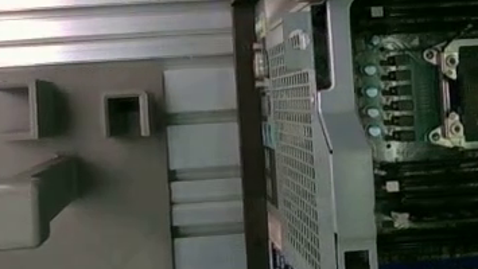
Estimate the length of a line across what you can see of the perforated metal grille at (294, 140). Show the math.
Physical size ≈ 9.5 cm
Edge pixels: (290, 72), (302, 257)
Size in pixels = √((302 - 290)² + (257 - 72)²) = 185 px
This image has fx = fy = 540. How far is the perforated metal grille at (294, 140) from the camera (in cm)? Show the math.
Distance from the camera = focal length · physical size / size in pixels = 540 · 9.5 / 185 = 27.7 cm
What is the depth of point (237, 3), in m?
0.359
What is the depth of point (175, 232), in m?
0.378
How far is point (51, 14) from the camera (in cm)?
38.0
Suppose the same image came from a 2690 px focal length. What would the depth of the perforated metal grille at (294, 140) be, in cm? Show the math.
Distance from the camera = focal length · physical size / size in pixels = 2690 · 9.5 / 185 = 138.1 cm
